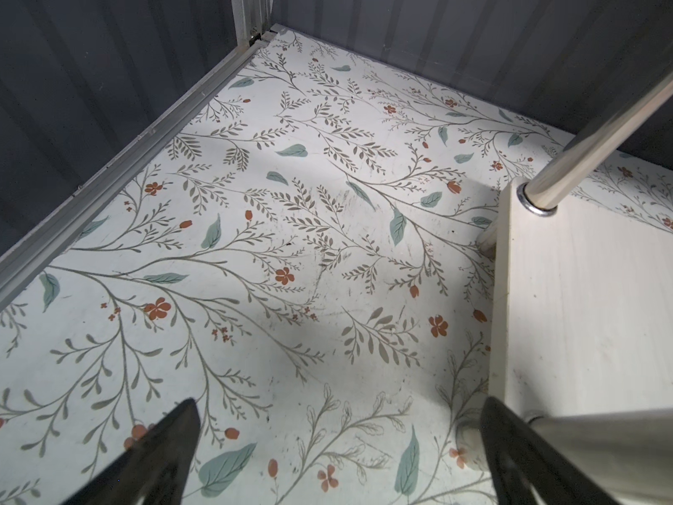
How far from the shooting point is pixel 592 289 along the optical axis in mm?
181

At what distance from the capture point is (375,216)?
0.883ft

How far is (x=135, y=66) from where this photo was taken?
0.31 meters

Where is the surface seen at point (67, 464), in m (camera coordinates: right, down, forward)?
(-0.147, 0.108, 0.156)

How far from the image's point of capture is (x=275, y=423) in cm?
17.8

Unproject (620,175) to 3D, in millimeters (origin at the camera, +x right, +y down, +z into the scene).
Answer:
(363, -92, 357)

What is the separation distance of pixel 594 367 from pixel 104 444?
0.28m

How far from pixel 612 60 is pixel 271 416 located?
52.9cm

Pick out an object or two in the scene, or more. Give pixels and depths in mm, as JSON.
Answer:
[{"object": "shelf leg", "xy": [599, 144], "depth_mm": 165}]

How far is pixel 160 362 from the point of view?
185 millimetres

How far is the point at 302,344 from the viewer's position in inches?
8.00

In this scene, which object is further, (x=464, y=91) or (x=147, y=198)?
(x=464, y=91)

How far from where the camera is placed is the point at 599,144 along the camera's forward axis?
16.5 centimetres

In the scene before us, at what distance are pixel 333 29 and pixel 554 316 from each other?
0.47 m

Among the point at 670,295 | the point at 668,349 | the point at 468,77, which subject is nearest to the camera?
the point at 668,349

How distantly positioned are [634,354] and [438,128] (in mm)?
275

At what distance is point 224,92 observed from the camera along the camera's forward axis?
32.4 centimetres

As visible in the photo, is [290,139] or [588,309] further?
[290,139]
